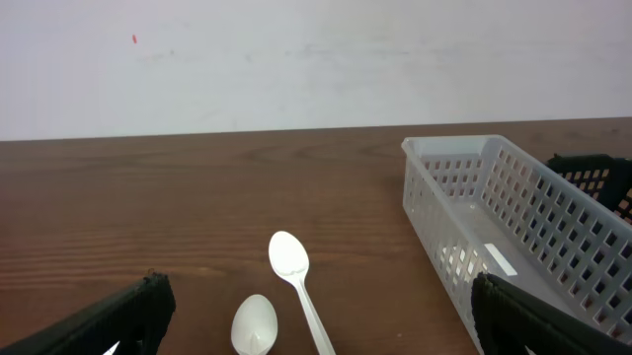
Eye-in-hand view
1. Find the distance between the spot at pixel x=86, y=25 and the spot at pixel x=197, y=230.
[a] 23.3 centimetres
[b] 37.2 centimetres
b
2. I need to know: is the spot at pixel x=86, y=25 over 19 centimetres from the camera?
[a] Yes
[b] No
a
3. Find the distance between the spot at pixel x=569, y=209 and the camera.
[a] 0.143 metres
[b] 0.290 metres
b
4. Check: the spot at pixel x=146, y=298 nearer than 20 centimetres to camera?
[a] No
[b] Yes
b
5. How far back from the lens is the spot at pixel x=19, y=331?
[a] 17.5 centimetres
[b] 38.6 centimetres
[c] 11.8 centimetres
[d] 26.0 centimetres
d
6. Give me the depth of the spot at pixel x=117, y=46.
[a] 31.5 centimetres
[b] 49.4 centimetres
b
